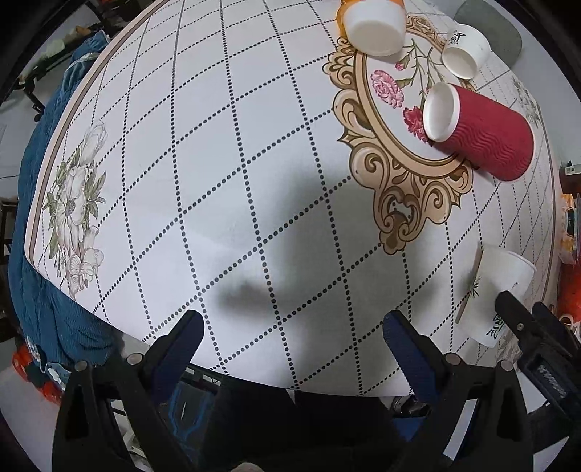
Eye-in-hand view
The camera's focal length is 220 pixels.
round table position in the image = x=225, y=153
